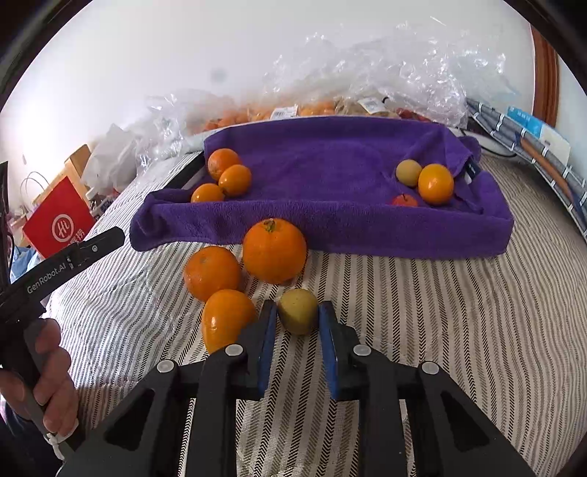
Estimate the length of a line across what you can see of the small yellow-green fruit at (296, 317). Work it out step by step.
Physical size ≈ 2.6 cm
Edge pixels: (296, 335), (298, 288)
Size in pixels = √((298 - 296)² + (335 - 288)²) = 47 px
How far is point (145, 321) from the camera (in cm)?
14.3
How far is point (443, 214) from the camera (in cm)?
12.1
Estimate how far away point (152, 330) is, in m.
0.137
